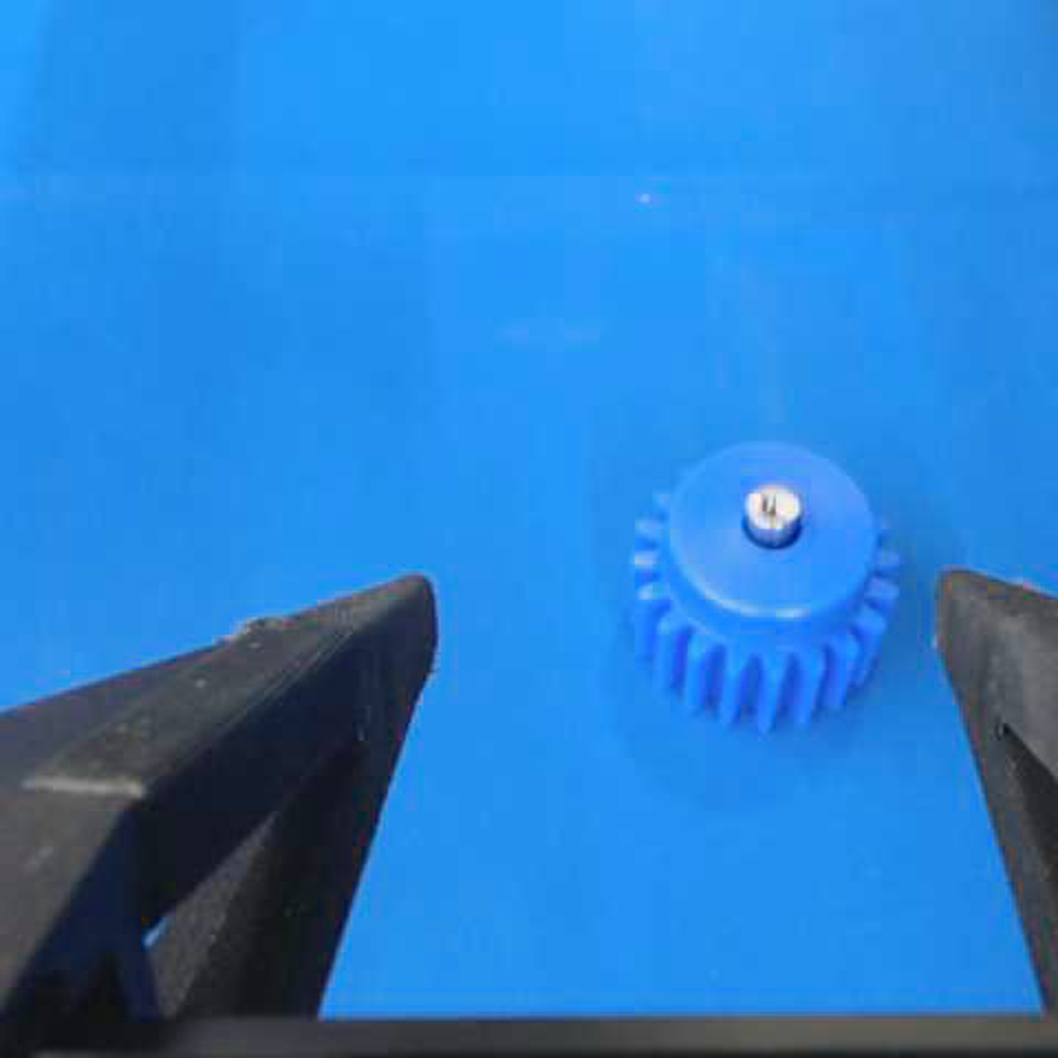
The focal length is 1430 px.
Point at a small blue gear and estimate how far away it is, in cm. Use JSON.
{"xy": [765, 563], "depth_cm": 32.5}
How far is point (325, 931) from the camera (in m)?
0.125
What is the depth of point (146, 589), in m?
0.361
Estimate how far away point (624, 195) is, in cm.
44.8
